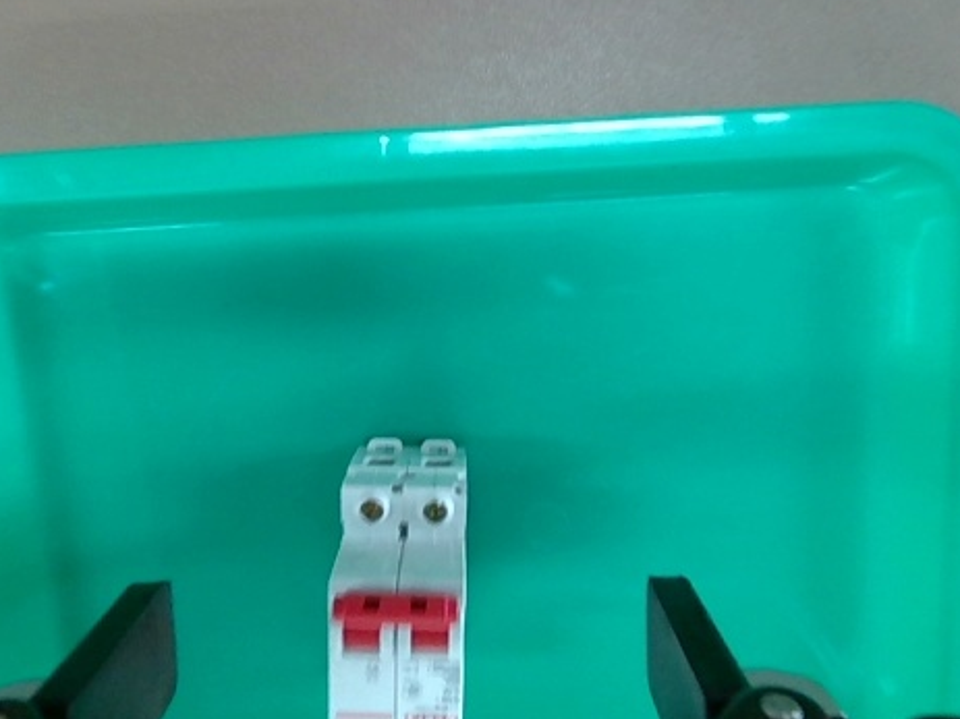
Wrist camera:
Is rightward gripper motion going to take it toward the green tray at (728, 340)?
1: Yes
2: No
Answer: 1: Yes
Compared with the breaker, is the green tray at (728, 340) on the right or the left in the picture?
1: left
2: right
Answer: 2: right
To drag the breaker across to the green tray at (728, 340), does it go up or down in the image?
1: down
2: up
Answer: 2: up
